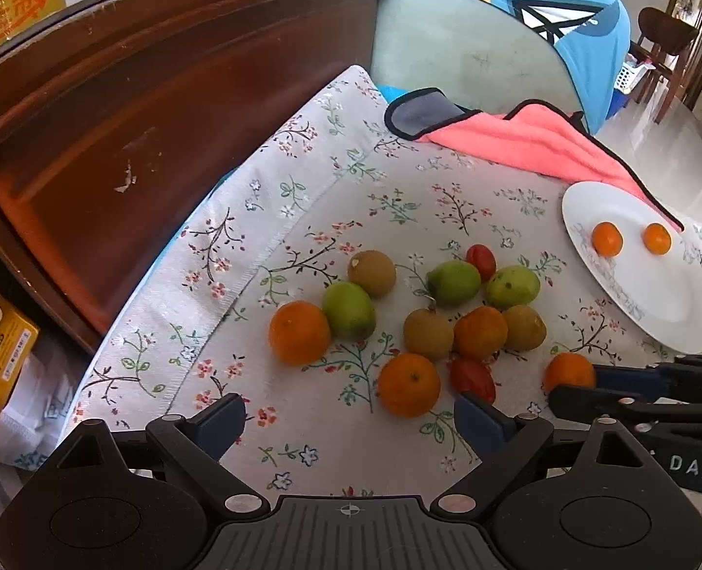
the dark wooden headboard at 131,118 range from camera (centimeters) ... 15.0
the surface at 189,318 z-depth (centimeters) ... 19.6
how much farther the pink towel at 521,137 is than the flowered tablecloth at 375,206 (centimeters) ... 4.9
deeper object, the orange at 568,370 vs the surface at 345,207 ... surface at 345,207
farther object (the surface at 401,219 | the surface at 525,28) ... surface at 525,28
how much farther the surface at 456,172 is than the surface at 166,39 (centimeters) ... 17.4
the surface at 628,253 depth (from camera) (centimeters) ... 27.2
